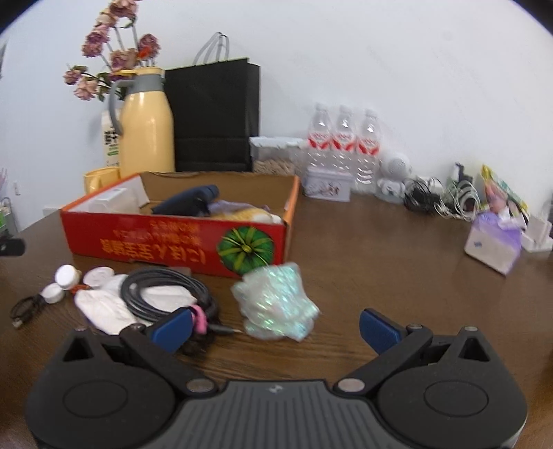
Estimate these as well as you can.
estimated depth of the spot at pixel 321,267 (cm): 31.6
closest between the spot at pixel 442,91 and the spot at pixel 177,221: spot at pixel 177,221
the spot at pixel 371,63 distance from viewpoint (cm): 51.1
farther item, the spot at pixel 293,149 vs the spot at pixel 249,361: spot at pixel 293,149
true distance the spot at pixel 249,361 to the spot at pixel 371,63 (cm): 71.4
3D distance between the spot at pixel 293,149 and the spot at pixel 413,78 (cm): 40.7
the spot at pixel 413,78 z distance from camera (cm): 50.3
